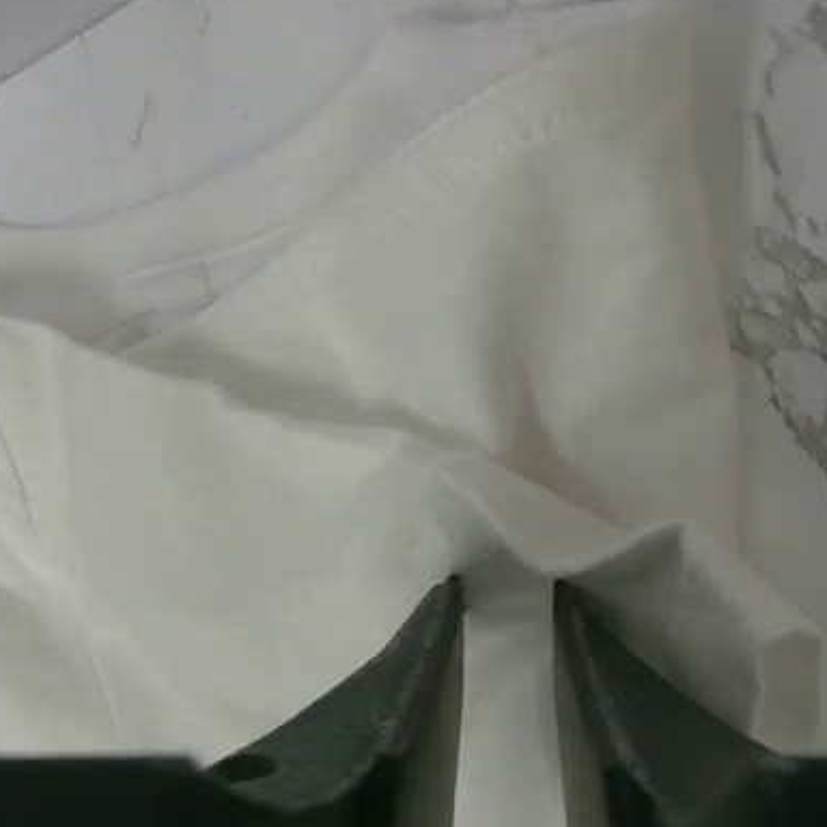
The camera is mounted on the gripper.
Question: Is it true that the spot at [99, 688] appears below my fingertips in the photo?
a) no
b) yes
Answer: b

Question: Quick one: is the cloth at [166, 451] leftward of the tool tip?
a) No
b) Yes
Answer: b

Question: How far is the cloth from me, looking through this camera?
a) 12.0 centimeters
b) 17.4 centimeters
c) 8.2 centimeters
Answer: b

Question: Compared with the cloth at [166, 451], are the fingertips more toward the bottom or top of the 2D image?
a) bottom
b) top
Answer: a

